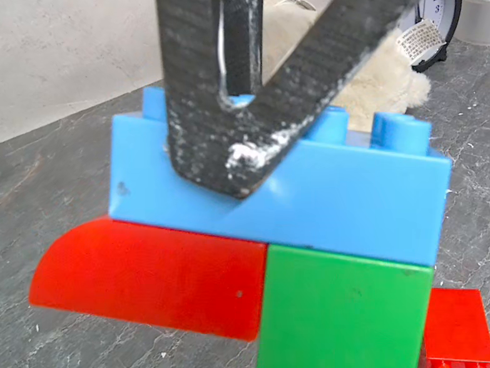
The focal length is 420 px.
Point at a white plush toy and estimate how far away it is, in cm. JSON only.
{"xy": [384, 88], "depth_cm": 32.8}
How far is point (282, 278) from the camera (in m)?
0.082
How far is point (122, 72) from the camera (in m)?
0.538
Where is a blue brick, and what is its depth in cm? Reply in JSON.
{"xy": [351, 195], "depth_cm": 7.8}
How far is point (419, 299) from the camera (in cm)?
8.0
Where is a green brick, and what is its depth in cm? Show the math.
Pixel: (342, 307)
Edges: (259, 338), (417, 361)
Span in the image = sqrt((417 - 259)^2 + (361 - 338)^2) = 160 px
Real span ≈ 3.1 cm
Distance from the camera = focal length * real span / span in the image = 420 * 3.1 / 160 = 8.1 cm
